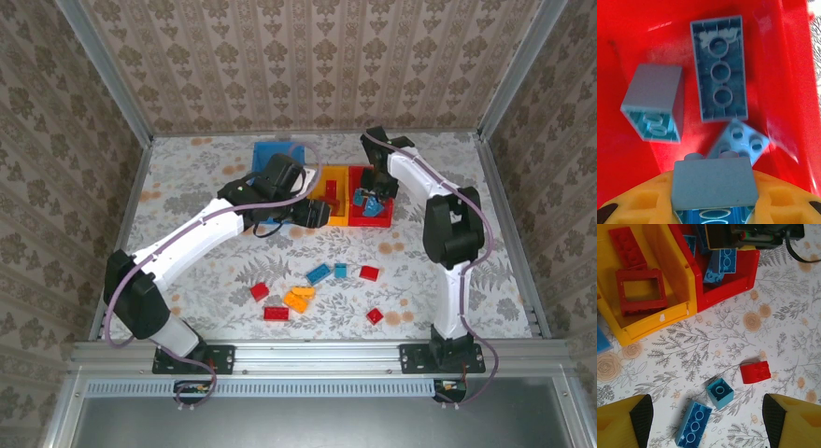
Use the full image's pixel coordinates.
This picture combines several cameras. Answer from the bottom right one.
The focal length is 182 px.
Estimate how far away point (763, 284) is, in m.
0.376
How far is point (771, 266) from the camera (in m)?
0.391
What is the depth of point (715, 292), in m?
0.284
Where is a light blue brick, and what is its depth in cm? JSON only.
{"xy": [720, 393], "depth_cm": 28.2}
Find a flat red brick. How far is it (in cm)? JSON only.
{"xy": [628, 248], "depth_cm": 27.0}
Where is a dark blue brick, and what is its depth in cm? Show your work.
Pixel: (692, 429)
Edge pixels: (681, 421), (704, 430)
Size in the image = sqrt((704 - 681)^2 + (430 - 421)^2) = 25 px
Real size: about 3.6 cm
Depth = focal length * real size / size in the image = 182 * 3.6 / 25 = 26.2 cm
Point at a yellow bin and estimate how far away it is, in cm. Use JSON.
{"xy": [653, 324], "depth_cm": 25.0}
